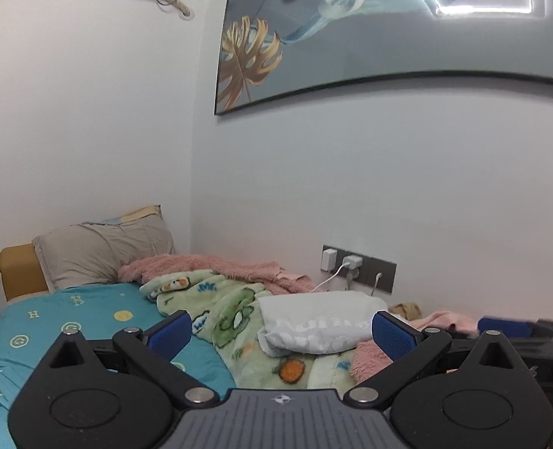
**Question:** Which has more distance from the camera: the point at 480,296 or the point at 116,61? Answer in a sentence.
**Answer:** Depth comparison of the point at 116,61 and the point at 480,296: the farther is the point at 116,61.

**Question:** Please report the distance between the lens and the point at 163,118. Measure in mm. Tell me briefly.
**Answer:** The scene depth at the point at 163,118 is 1412 millimetres.

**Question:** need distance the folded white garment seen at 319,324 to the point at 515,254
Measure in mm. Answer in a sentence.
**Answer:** The straight-line distance between the folded white garment seen at 319,324 and the point at 515,254 is 495 millimetres.

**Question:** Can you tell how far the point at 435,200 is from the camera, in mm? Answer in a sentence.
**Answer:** The point at 435,200 has a depth from the camera of 627 millimetres.

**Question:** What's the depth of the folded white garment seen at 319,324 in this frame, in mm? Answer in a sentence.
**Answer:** The folded white garment seen at 319,324 appears at a camera distance of 515 millimetres.

